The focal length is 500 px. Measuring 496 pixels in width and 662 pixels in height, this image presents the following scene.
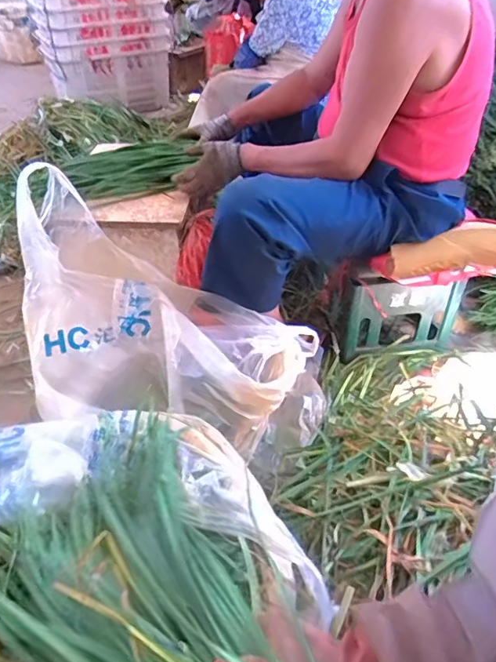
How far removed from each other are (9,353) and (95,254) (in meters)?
0.406

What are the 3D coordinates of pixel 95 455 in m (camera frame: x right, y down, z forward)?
(-0.195, 0.155, 0.646)

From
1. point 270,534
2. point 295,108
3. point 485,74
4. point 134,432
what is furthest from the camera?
point 295,108

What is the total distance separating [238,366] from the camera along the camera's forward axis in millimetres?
917

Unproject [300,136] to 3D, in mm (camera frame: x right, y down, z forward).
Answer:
(143, -535, 1325)

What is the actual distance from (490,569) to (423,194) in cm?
81.2

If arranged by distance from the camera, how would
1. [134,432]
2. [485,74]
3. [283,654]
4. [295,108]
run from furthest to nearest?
[295,108]
[485,74]
[134,432]
[283,654]

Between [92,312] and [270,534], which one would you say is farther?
[92,312]

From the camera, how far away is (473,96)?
89.0 centimetres

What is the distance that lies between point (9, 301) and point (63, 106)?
105.2 cm

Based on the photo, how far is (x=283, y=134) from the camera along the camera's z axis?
1351 mm

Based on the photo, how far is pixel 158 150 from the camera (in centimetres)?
121.1

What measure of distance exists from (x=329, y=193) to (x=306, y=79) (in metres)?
0.449

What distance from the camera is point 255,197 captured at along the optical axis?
853mm

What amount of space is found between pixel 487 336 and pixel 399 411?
53.5 cm

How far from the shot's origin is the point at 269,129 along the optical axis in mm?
1334

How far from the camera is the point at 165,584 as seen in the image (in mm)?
489

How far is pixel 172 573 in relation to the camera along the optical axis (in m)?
0.496

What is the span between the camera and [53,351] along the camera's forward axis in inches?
37.45

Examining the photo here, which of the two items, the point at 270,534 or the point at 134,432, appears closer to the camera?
the point at 270,534

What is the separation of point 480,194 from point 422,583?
1.400m

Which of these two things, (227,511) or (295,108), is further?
(295,108)

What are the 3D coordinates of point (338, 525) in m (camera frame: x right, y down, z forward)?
(0.126, 0.271, 0.736)
